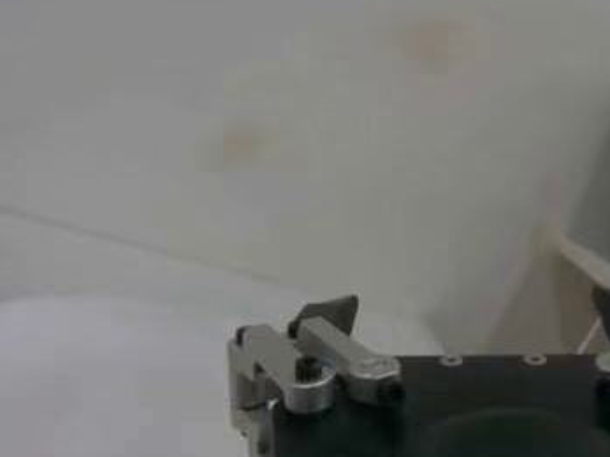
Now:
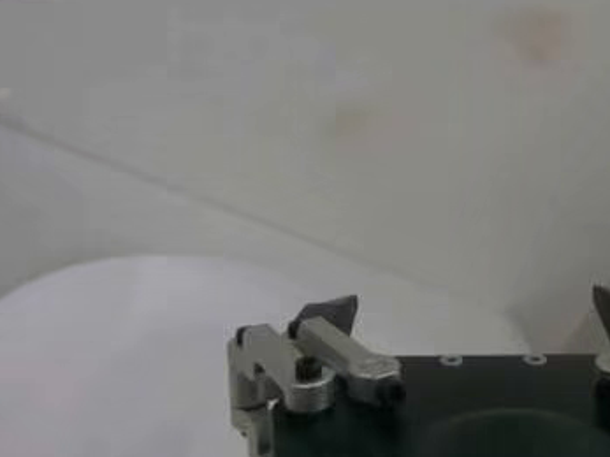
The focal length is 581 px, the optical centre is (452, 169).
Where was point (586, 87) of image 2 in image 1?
[481, 89]
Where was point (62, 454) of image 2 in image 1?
out of view
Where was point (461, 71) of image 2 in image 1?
[354, 82]
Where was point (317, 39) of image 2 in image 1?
[201, 60]
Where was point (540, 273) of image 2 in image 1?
[452, 276]
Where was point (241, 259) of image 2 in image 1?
[131, 292]
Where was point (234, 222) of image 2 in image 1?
[127, 254]
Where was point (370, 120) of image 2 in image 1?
[264, 138]
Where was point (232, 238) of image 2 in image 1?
[123, 271]
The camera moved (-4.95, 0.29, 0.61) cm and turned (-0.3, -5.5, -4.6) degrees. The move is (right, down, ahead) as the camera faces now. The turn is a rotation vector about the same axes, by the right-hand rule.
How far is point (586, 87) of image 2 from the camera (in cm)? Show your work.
In image 1: (481, 89)
Lens distortion: small
With the camera's turn undone = (481, 89) rotated by (0.3, 5.5, 4.6) degrees = (544, 90)
Parallax in x = 544 - 586 = -42 px
Pixels from centre = 544 - 452 = 92 px
Depth = (focal length * move right - pixels from centre * move ahead) / parallax = (581 * (-4.95) - 92 * 0.61) / (-42) = (-2875.95 - 56.12) / (-42) = -2932.07 / (-42) = 69.8 cm
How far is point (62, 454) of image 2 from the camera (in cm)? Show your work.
In image 1: out of view, so can't triangulate
Estimated depth ≈ 25.7 cm
